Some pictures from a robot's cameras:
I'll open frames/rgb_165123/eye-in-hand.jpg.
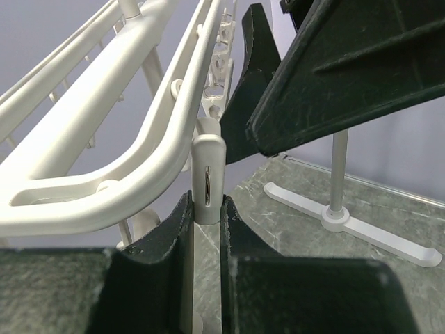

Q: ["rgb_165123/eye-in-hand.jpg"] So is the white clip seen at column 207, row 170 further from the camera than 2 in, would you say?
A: Yes
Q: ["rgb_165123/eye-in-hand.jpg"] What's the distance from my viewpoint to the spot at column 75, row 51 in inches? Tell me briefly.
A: I'd estimate 7.9 in.
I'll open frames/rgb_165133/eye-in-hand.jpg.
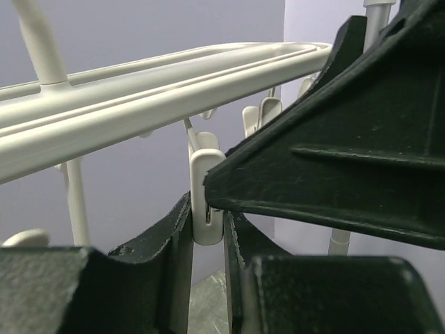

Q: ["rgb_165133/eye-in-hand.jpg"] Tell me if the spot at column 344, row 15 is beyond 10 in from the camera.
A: Yes
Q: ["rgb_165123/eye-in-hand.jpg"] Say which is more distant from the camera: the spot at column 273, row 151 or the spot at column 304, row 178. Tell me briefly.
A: The spot at column 304, row 178 is farther.
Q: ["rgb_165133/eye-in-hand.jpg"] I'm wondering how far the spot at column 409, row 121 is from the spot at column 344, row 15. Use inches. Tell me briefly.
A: I'd say 19.7 in.
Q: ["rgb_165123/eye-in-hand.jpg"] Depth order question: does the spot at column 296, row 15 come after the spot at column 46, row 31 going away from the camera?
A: No
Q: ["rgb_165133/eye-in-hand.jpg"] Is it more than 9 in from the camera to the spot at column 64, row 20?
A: Yes
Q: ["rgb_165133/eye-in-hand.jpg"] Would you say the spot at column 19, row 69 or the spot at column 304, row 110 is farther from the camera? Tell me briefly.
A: That's the spot at column 19, row 69.
